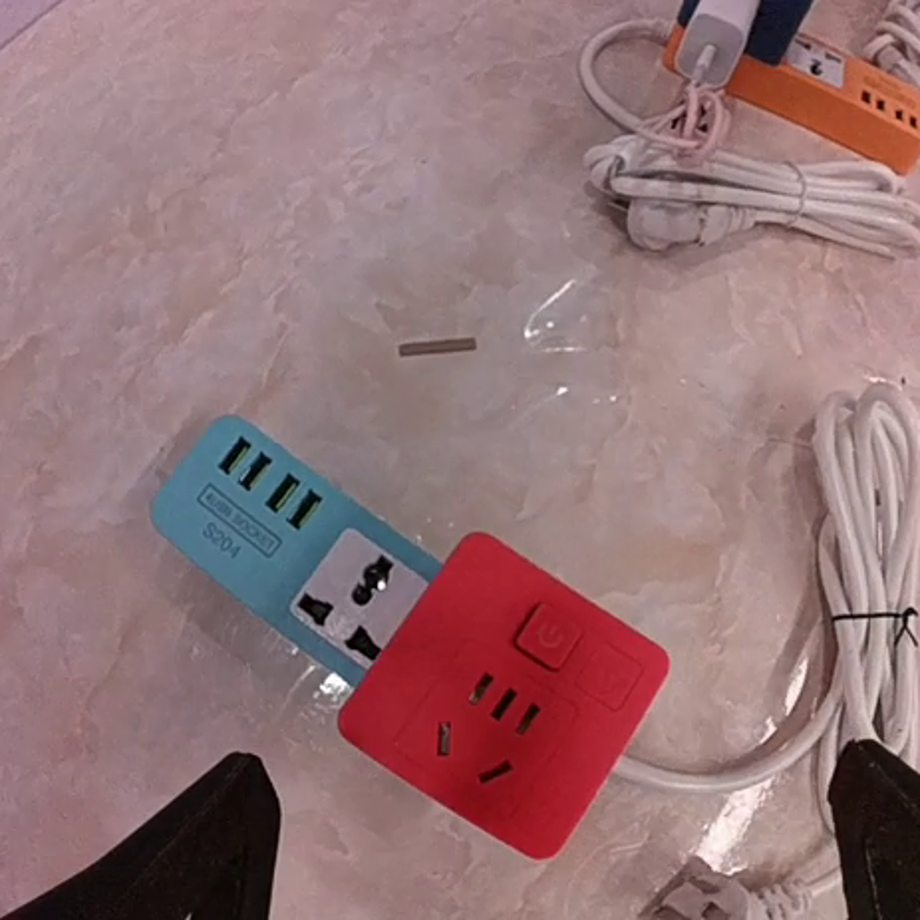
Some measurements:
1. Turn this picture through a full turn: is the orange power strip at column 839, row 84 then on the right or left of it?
Right.
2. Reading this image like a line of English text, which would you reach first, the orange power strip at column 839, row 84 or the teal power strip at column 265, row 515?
The teal power strip.
